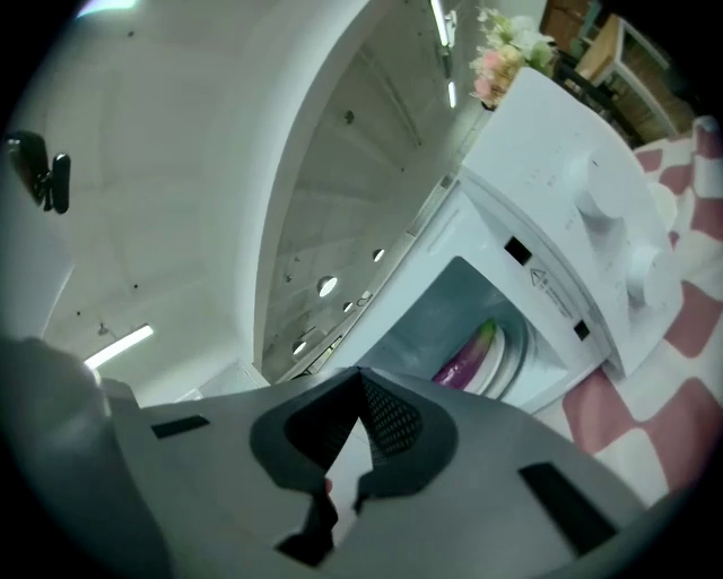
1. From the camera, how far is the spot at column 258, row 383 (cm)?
249.1 cm
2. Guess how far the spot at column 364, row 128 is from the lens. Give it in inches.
78.7 in
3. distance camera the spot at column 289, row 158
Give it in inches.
39.6 in
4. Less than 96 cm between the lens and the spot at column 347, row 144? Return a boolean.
false
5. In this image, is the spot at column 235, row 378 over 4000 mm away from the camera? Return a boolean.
false
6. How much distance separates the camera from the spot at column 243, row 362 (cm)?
254.3 cm
